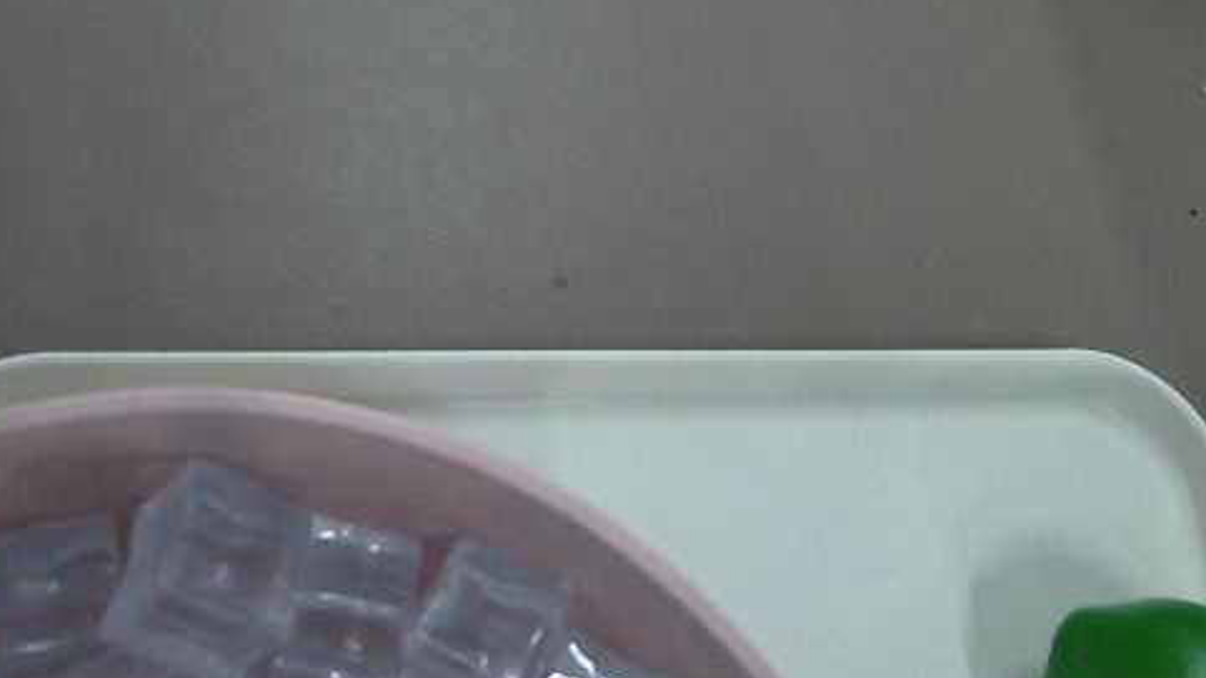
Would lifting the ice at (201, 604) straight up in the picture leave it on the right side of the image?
no
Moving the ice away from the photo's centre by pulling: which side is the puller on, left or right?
left
